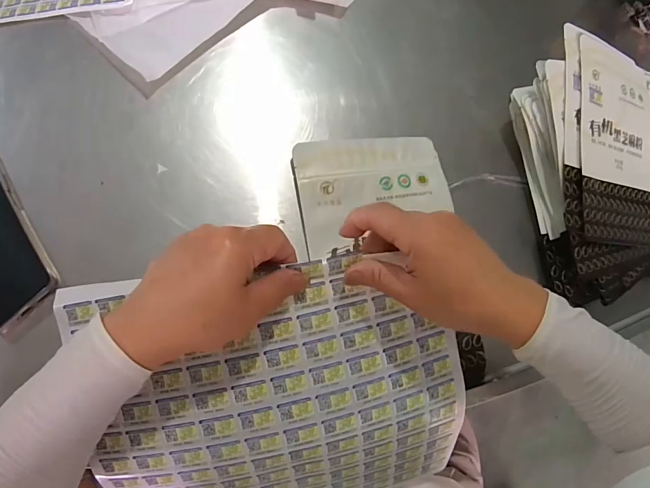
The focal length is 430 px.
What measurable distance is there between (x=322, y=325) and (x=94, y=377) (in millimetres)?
159

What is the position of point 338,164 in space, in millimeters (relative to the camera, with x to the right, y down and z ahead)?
(11, -68, 358)

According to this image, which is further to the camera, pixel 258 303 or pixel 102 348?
pixel 258 303

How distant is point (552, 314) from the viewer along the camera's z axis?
237mm

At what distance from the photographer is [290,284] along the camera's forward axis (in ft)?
0.912

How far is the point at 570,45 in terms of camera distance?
351 mm

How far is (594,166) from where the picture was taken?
0.370 m

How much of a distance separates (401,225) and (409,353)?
4.24 inches

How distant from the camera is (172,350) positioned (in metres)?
0.215

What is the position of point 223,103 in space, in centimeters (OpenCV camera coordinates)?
(-9.0, -12.5, 35.5)

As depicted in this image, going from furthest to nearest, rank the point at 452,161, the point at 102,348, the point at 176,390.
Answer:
the point at 452,161 > the point at 176,390 > the point at 102,348

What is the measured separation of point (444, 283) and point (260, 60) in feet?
0.891

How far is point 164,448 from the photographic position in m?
0.261

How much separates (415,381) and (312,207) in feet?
0.526

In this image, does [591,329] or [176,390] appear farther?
[176,390]

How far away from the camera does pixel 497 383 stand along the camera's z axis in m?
0.335

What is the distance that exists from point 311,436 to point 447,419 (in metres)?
0.113

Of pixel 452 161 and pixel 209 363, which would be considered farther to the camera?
pixel 452 161

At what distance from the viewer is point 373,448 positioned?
30.7 centimetres

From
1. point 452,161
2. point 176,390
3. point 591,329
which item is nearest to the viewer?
point 591,329

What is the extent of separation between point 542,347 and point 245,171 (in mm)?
261

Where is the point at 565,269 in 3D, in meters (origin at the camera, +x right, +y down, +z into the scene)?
(0.242, 0.028, 0.377)

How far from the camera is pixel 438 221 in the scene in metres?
0.258
